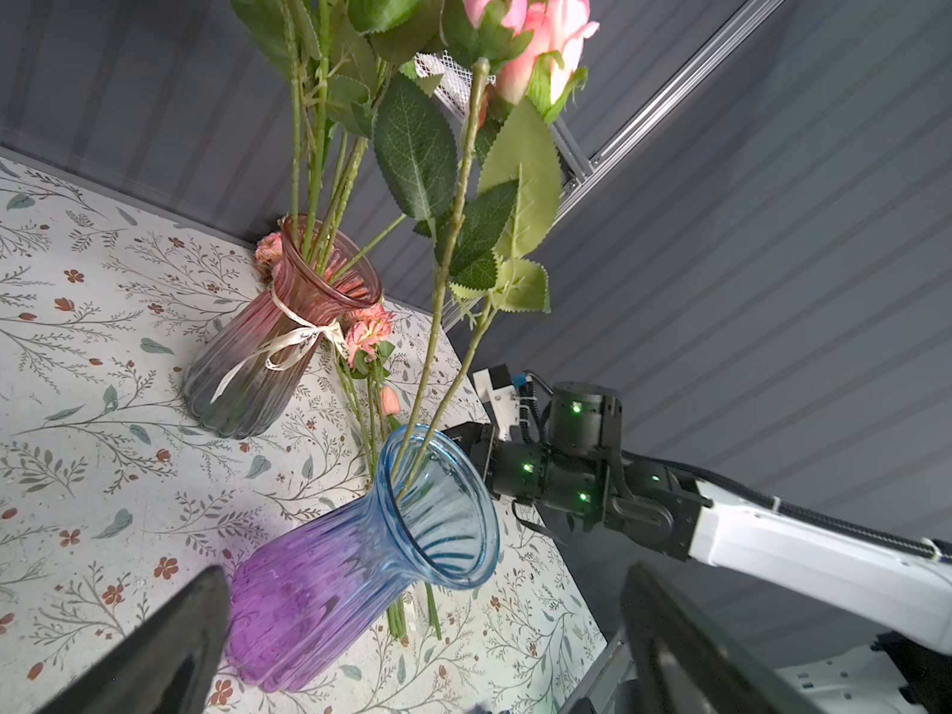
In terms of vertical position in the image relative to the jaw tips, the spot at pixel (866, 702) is further down.
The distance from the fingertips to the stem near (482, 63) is 20.2 cm.
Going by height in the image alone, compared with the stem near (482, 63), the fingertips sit lower.
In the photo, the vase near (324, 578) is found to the left of the gripper.
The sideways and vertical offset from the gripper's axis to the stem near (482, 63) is 2.9 cm right and 11.9 cm up.
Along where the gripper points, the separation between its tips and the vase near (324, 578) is 11.3 cm.
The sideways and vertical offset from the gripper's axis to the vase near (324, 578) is 6.4 cm left and 15.0 cm down.
